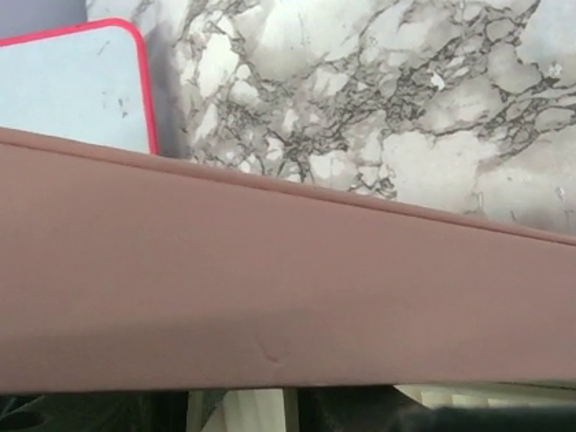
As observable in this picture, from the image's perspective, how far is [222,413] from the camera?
0.981 feet

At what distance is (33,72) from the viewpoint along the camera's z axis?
468 millimetres

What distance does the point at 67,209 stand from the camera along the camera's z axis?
0.230 ft

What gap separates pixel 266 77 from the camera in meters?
0.378

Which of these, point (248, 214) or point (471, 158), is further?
point (471, 158)

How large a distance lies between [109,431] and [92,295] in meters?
0.016

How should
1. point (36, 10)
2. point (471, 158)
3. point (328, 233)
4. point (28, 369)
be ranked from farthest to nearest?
point (36, 10) → point (471, 158) → point (328, 233) → point (28, 369)

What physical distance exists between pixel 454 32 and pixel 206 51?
0.724 feet

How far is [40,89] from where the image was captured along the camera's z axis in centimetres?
46.7

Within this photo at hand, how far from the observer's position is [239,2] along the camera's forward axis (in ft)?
1.299

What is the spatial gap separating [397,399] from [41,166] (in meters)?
0.056

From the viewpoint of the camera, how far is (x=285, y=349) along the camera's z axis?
0.081 m

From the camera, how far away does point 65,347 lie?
0.225 ft

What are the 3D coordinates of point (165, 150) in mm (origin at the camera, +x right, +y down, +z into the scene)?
(-105, -56, 505)

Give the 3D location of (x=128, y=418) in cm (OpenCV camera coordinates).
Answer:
(-2.0, 2.5, 7.3)

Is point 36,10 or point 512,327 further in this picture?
point 36,10

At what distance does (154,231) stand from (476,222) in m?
0.056

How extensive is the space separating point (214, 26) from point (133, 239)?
379 mm

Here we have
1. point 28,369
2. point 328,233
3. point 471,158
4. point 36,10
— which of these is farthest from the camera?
point 36,10

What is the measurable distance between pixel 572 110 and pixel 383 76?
99mm

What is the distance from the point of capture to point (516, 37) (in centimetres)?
23.9

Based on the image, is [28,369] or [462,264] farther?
[462,264]

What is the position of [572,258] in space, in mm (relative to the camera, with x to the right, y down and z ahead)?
(53, 8, 114)
